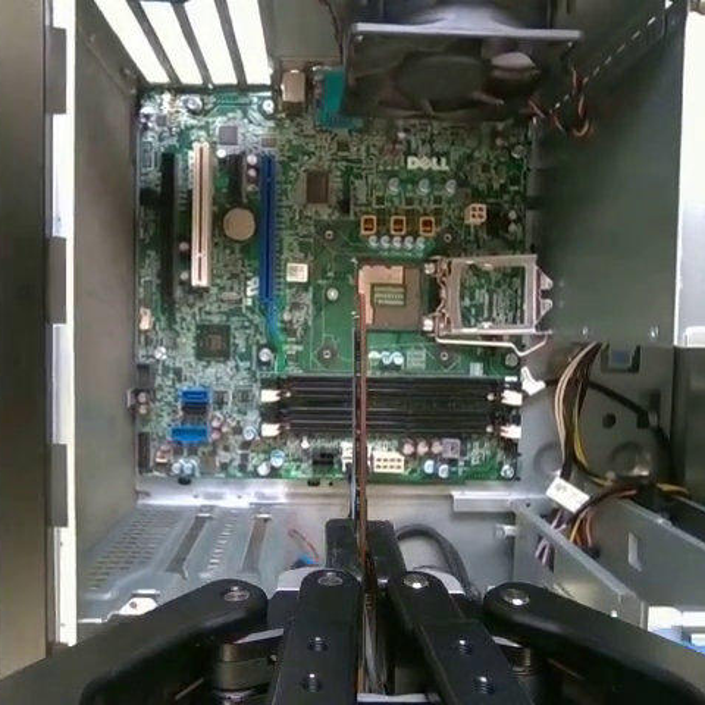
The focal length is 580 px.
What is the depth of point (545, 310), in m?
0.342
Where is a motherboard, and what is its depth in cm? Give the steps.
Pixel: (284, 206)
Edges: (325, 480), (339, 73)
Size in pixels = sqrt((339 - 325)^2 + (480 - 73)^2) = 407 px
Real size ≈ 24.3 cm
Distance = focal length * real size / size in pixels = 580 * 24.3 / 407 = 34.6 cm
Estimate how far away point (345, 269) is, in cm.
36.7
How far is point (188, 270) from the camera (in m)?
0.361
